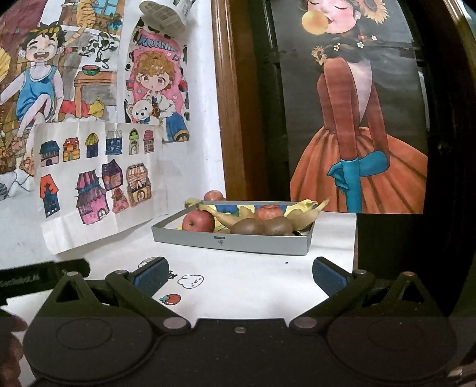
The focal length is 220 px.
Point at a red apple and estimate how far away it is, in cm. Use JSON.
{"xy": [195, 221], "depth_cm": 45.3}
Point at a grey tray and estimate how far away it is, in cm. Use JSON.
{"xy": [294, 245], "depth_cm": 37.7}
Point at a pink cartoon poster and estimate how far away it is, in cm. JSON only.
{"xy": [156, 84], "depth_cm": 54.3}
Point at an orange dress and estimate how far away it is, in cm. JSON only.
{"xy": [397, 190], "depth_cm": 72.8}
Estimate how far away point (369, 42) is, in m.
0.60
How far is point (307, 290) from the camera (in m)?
0.28
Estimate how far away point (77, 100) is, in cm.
34.5
